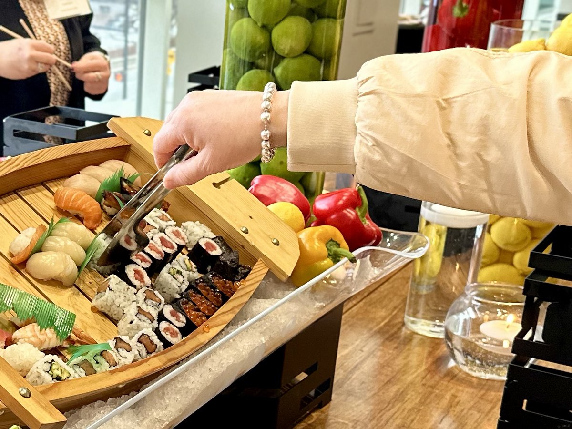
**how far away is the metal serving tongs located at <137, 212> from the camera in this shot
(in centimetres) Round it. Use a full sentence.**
From the look of it, the metal serving tongs located at <137, 212> is 109cm from the camera.

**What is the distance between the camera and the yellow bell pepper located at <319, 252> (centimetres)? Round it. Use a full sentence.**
From the viewpoint of this photo, the yellow bell pepper located at <319, 252> is 119cm away.

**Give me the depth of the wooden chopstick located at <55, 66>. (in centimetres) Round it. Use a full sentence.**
Relative to the camera, the wooden chopstick located at <55, 66> sits at a depth of 193cm.

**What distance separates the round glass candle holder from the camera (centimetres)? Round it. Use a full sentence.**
The z-distance from the camera to the round glass candle holder is 125cm.

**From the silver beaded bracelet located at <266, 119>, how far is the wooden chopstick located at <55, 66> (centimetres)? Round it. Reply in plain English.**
Straight-line distance, the silver beaded bracelet located at <266, 119> to the wooden chopstick located at <55, 66>: 104cm.

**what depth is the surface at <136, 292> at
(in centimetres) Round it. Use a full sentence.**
The z-distance from the camera to the surface at <136, 292> is 108cm.

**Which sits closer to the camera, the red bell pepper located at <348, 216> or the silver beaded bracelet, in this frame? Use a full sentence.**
The red bell pepper located at <348, 216> and the silver beaded bracelet differ in depth, and the closer of them is the silver beaded bracelet.

